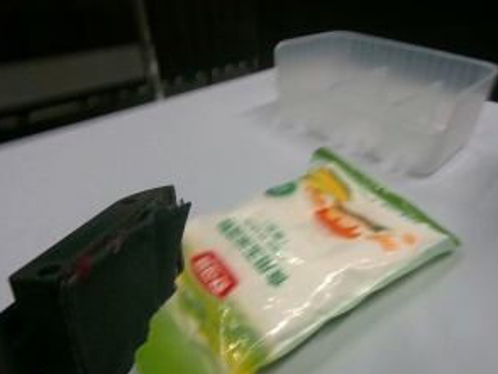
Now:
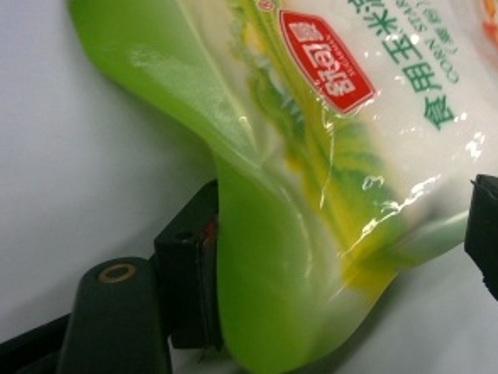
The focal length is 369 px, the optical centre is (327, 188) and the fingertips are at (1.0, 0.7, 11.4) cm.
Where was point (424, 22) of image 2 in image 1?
[266, 233]
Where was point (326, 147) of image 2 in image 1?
[216, 319]
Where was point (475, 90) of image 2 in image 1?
[299, 257]
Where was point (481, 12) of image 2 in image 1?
[312, 206]
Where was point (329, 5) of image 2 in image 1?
[215, 244]
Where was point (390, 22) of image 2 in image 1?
[246, 241]
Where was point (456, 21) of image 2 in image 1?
[291, 222]
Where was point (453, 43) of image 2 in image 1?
[285, 237]
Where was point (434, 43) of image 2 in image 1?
[271, 243]
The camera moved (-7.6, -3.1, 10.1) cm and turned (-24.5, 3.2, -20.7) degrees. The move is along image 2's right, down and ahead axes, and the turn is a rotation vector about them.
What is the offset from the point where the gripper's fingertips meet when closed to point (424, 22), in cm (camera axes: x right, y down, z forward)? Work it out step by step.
Match in image 1: (266, 233)
Lens distortion: small
Without the rotation = (266, 233) rotated by (24.5, -3.2, 20.7) degrees = (258, 44)
Disparity in x = 258 - 424 = -166 px
Pixels from centre = 258 - 327 = -69 px
Depth = (focal length × move right - pixels from centre × move ahead) / disparity = (369 × (-7.6) - (-69) × 10.1) / (-166) = (-2804.4 - (-696.9)) / (-166) = -2107.5 / (-166) = 12.7 cm
Right of the camera = (x - centre x) × depth / focal length = (424 - 327) × 12.7 / 369 = 3.3 cm
Down from the camera = (y - centre y) × depth / focal length = (22 - 188) × 12.7 / 369 = -5.7 cm
Offset = (right, down, depth) - fingertips = (3.3, -5.7, 12.7) - (1.0, 0.7, 11.4) = (2.3, -6.4, 1.3) cm
Between the fingers? no
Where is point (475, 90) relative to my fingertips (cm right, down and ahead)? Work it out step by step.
Match in image 1: (299, 257)
Lens distortion: small
Without the rotation = (299, 257) rotated by (24.5, -3.2, 20.7) degrees = (283, 81)
Disparity in x = 283 - 475 = -192 px
Pixels from centre = 283 - 327 = -44 px
Depth = (focal length × move right - pixels from centre × move ahead) / disparity = (369 × (-7.6) - (-44) × 10.1) / (-192) = (-2804.4 - (-444.4)) / (-192) = -2360 / (-192) = 12.3 cm
Right of the camera = (x - centre x) × depth / focal length = (475 - 327) × 12.3 / 369 = 4.9 cm
Down from the camera = (y - centre y) × depth / focal length = (90 - 188) × 12.3 / 369 = -3.3 cm
Offset = (right, down, depth) - fingertips = (4.9, -3.3, 12.3) - (1.0, 0.7, 11.4) = (3.9, -4.0, 0.9) cm
Between the fingers? no
